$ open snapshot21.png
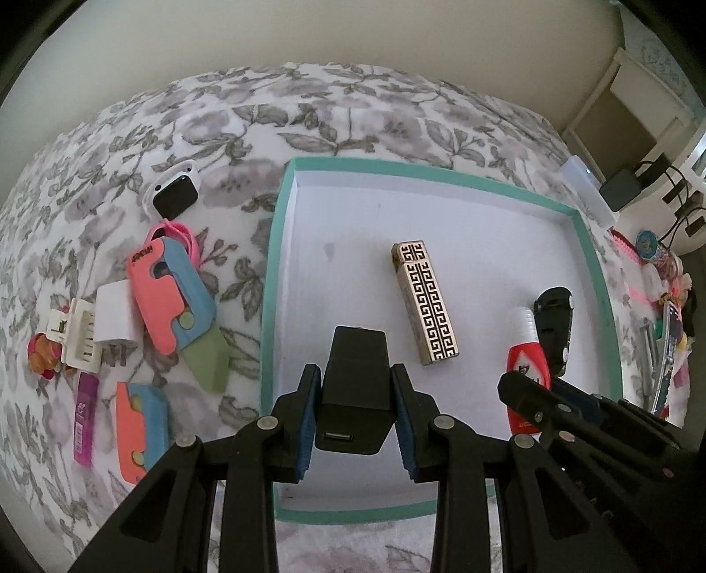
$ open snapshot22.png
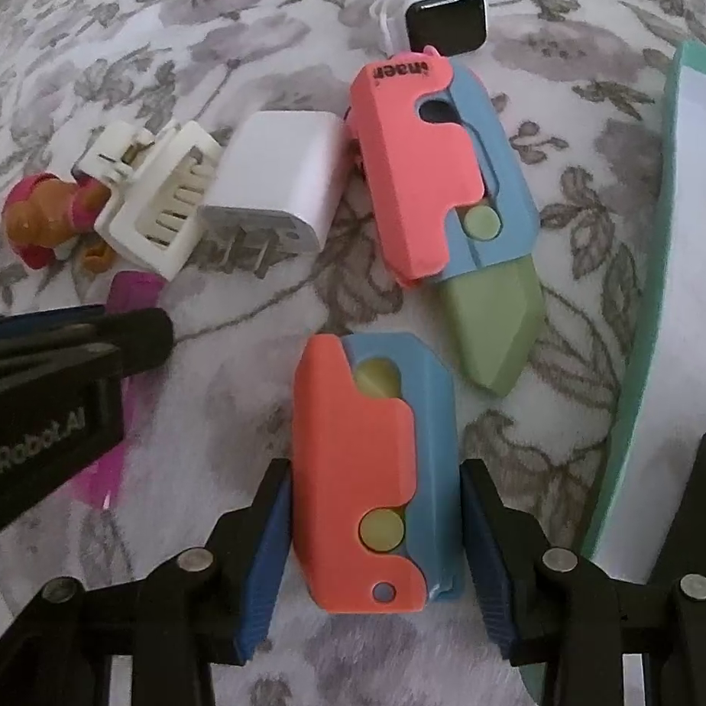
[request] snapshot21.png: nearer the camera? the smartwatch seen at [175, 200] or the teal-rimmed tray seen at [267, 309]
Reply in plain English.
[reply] The teal-rimmed tray, I think.
